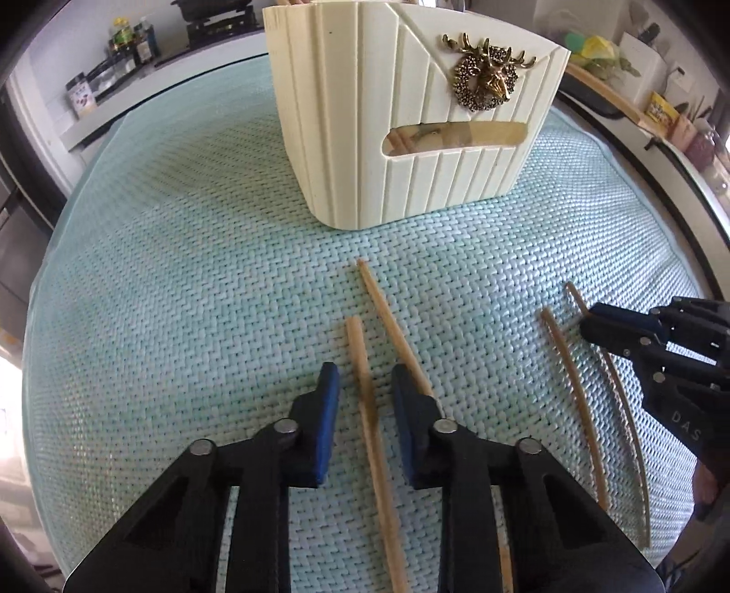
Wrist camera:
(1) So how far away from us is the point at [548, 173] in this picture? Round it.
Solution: 8 in
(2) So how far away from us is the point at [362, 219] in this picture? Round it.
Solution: 6 in
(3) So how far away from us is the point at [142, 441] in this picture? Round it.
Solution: 4 in
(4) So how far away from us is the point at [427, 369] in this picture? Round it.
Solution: 5 in
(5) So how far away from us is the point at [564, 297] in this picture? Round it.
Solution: 6 in
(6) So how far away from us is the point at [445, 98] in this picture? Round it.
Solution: 4 in
